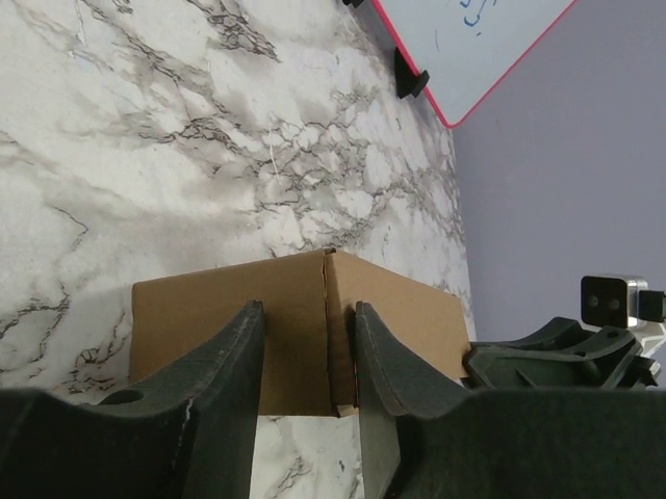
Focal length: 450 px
Query: Camera distance of point (103, 264)?
Result: roughly 17.2 centimeters
Query: Would you say point (544, 179) lies more than 30 centimeters from where the camera is? Reply YES or NO.
Result: YES
Query: In terms of depth, which comes first from the camera: point (311, 26) or point (28, 229)?
Result: point (28, 229)
Query: depth from camera for point (660, 56)
Result: roughly 69.4 centimeters
